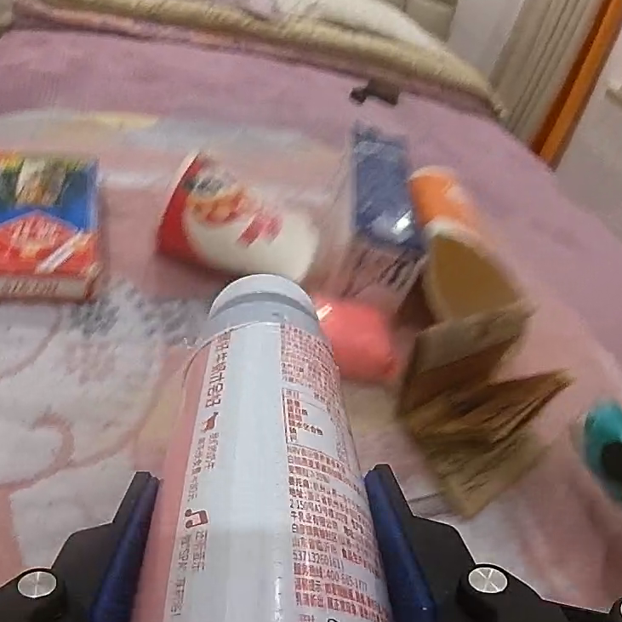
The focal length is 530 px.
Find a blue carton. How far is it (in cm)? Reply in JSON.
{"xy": [381, 199], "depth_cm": 24.5}
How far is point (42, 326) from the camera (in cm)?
20.8
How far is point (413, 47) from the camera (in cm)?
154.0
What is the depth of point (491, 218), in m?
0.950
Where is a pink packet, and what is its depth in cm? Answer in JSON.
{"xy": [356, 339], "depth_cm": 22.7}
